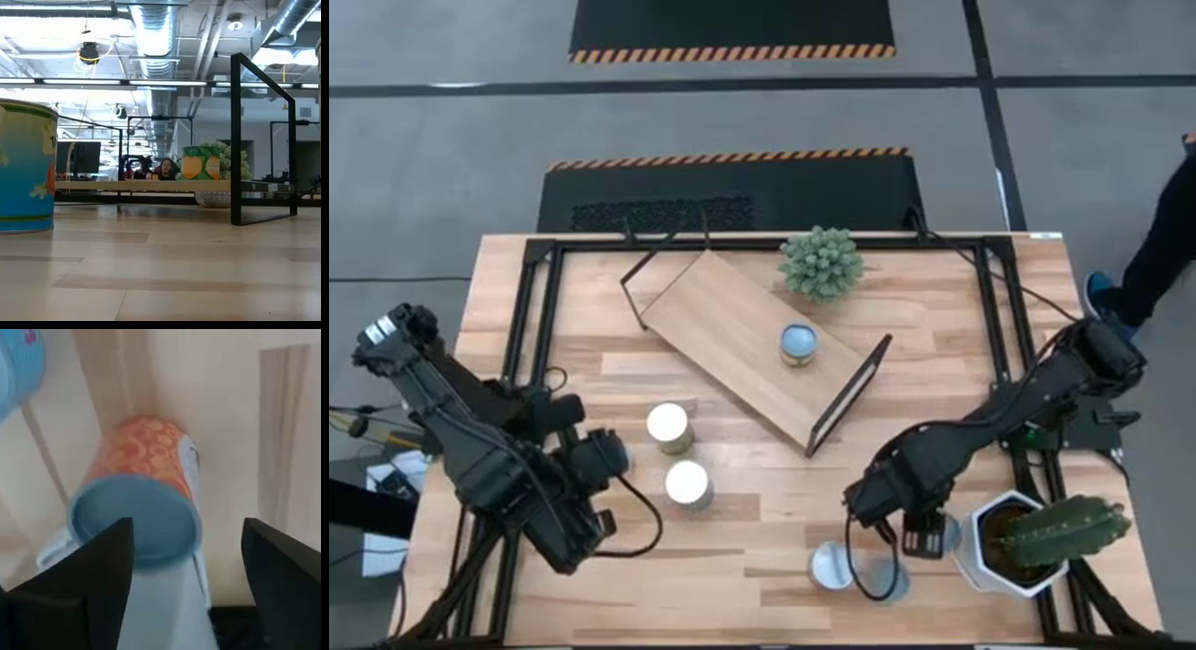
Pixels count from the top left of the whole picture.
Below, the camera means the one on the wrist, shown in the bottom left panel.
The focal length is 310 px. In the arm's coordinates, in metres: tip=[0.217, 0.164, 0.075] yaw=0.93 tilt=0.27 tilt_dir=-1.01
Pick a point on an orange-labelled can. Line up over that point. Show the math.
Orange-labelled can: pixel (141, 496)
Where the gripper would land: (194, 426)
Error right in the image ≈ -0.022 m
Error up in the image ≈ -0.010 m
Image right, in the arm's axes = (cos(yaw), sin(yaw)) = (cos(0.93), sin(0.93)) = (0.598, 0.802)
Image up, in the arm's axes = (-sin(yaw), cos(yaw)) = (-0.802, 0.598)
Move = error right × image right + error up × image up = -0.022 × (0.598, 0.802) + (-0.010) × (-0.802, 0.598) = (-0.005, -0.024) m
Goal = tip + move = (0.217, 0.164) + (-0.005, -0.024) = (0.212, 0.140) m
Length of the move = √((-0.005)² + (-0.024)²) = 0.025 m
Lined up already (within 0.02 m)? 0.025 ≥ 0.02, so no
